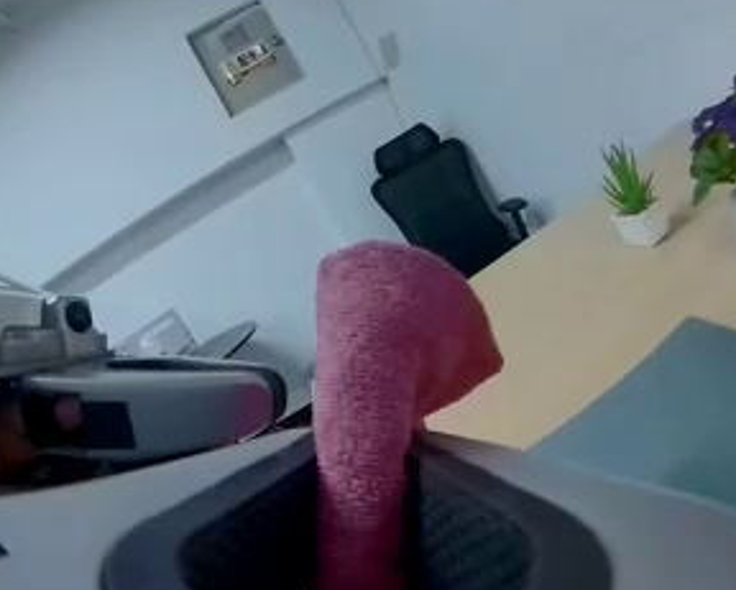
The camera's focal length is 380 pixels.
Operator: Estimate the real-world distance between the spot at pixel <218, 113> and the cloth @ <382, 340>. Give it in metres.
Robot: 2.23 m
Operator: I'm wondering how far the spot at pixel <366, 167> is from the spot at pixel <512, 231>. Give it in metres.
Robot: 0.89 m
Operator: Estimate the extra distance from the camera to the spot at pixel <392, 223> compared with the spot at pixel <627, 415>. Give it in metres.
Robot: 1.93 m
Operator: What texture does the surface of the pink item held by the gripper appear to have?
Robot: The pink item has a soft, fuzzy texture resembling terry fabric.
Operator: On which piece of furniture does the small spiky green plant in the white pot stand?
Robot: On the light wooden desk
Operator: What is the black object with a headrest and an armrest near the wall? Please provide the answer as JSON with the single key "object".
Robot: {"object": "office chair"}
